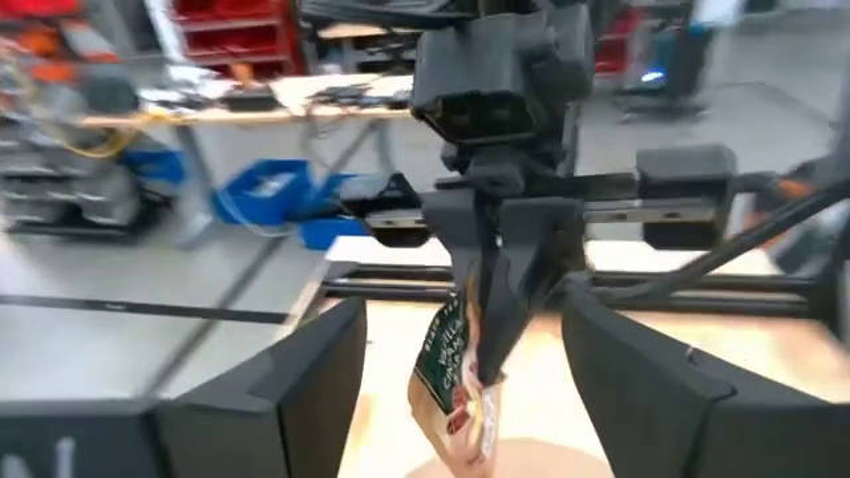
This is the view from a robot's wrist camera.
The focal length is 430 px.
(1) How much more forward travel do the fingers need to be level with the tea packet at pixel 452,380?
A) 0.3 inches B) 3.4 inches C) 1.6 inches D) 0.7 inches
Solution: C)
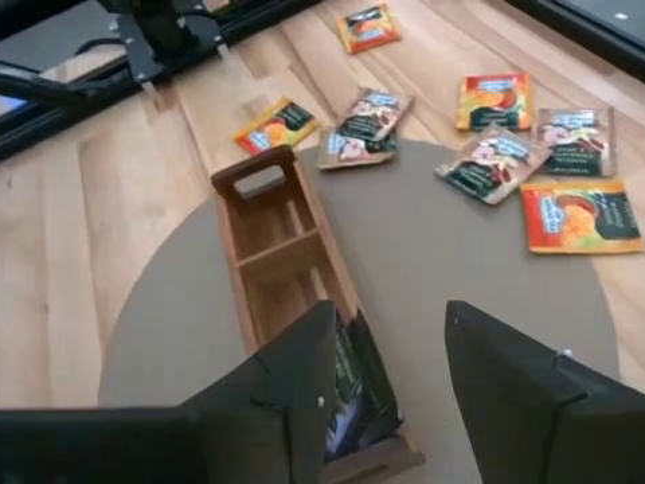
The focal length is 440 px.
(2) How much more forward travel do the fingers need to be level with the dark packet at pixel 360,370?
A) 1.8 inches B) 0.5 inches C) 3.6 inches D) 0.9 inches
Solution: C)
